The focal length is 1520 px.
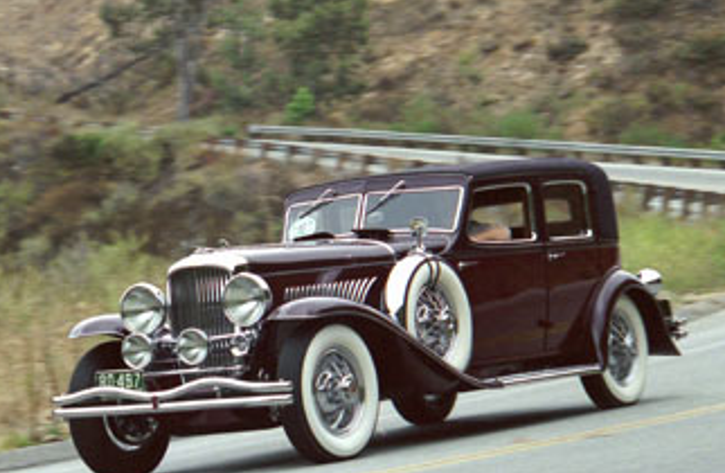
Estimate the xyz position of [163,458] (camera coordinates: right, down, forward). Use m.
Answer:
(-1.49, 1.67, 11.32)

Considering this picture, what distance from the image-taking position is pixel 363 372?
9.92 meters

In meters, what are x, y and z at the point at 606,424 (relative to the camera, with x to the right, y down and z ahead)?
(1.74, 1.34, 10.95)

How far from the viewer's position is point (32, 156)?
4013 cm

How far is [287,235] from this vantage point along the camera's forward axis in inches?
464

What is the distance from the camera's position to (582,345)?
1186cm

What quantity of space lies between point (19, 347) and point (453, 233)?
25.2 ft

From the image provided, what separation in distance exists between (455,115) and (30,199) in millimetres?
23933

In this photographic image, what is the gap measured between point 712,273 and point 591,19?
41.8 meters

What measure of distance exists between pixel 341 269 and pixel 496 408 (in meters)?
3.26

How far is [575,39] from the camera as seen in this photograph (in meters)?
63.3

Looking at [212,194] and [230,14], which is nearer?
[212,194]

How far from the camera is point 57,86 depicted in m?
75.3

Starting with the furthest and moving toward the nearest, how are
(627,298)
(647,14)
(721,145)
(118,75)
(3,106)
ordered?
(118,75) → (647,14) → (721,145) → (3,106) → (627,298)

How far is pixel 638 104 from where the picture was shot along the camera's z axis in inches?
2248

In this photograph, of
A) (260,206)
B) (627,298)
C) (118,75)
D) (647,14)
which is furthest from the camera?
(118,75)

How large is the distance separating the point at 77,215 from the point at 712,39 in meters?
30.6

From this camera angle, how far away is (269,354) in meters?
9.83

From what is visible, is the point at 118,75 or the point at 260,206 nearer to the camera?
the point at 260,206

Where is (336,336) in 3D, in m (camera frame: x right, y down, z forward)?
(-0.17, 0.64, 9.77)

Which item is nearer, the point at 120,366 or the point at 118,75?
the point at 120,366

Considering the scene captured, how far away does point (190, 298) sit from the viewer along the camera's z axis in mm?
10295

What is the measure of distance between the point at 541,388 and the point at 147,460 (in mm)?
5368
